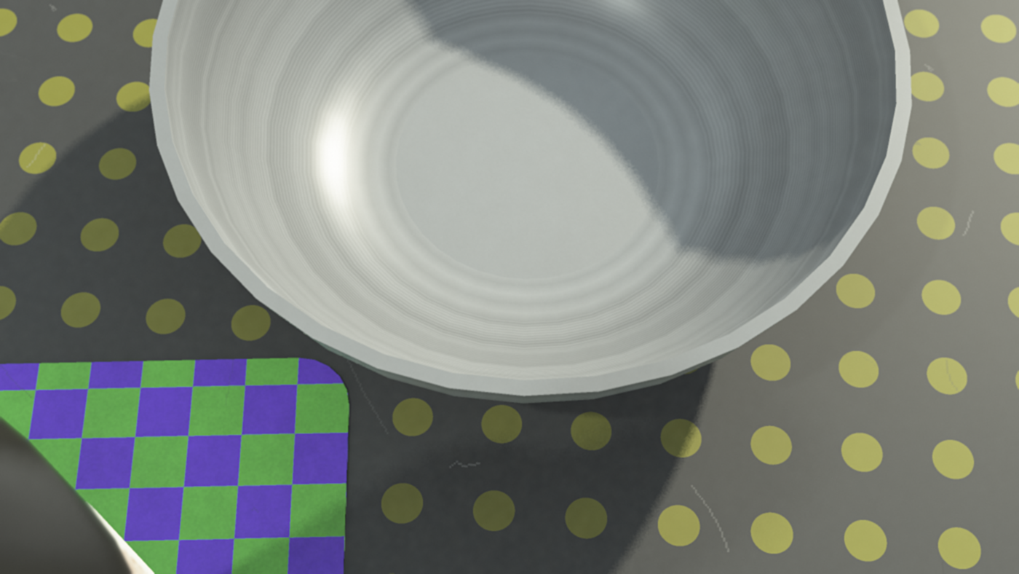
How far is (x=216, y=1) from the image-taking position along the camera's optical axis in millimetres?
289

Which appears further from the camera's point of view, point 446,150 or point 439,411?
point 446,150

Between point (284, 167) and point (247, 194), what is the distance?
0.056 ft

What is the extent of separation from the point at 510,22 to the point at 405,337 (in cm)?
9.5

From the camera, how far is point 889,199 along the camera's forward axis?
311mm

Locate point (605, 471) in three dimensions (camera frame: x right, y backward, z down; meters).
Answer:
(0.021, -0.281, 0.039)

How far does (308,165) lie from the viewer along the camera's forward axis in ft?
0.990

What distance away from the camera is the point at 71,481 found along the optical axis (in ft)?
0.913

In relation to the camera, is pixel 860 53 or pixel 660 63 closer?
pixel 860 53

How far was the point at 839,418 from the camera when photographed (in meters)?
0.286

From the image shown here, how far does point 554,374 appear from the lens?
0.872 ft

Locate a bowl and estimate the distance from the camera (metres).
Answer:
(531, 173), 0.309 metres

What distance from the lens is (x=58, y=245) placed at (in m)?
0.305

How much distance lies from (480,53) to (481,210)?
0.044 m

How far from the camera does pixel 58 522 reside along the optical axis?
0.425 ft

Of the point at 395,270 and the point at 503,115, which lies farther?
the point at 503,115

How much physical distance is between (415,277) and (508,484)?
2.02 inches

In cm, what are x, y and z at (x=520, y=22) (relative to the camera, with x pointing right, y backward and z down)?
(0.3, -32.8, -6.6)
